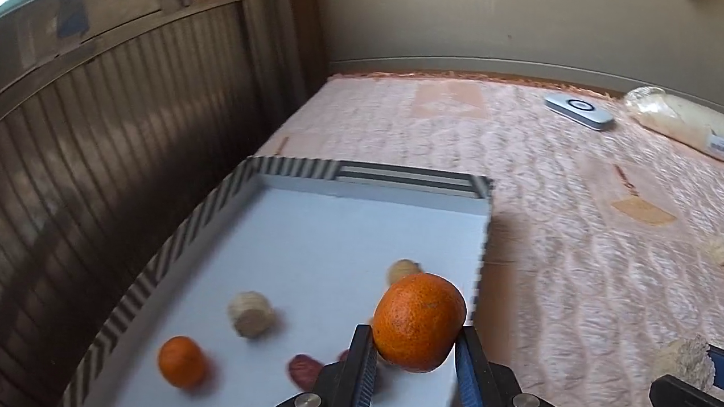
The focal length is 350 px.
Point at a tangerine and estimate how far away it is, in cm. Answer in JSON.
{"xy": [420, 321], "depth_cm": 10.4}
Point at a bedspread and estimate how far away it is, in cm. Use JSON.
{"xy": [589, 235], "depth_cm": 26.1}
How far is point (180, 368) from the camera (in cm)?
16.1
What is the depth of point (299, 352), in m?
0.195
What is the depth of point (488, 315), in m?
0.212
